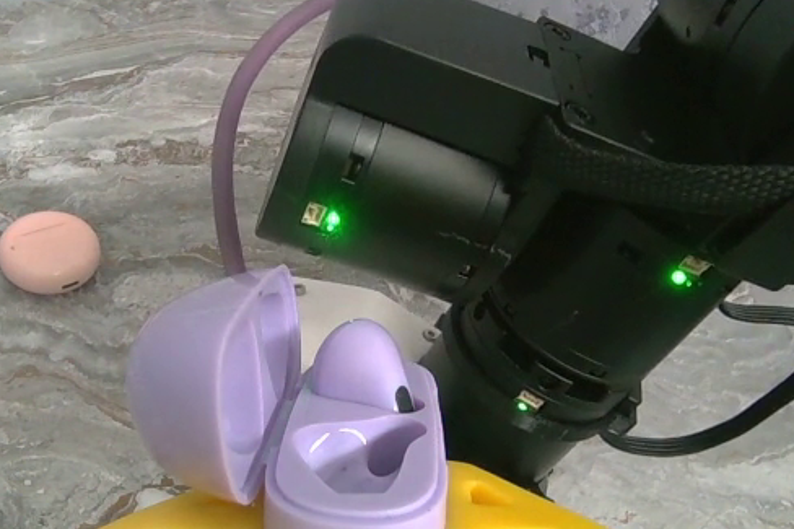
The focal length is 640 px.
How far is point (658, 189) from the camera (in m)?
0.121
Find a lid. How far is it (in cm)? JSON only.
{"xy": [213, 362], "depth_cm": 6.6}
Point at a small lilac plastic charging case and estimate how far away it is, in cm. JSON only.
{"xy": [228, 415], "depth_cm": 6.7}
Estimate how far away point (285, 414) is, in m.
0.078
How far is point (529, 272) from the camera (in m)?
0.157
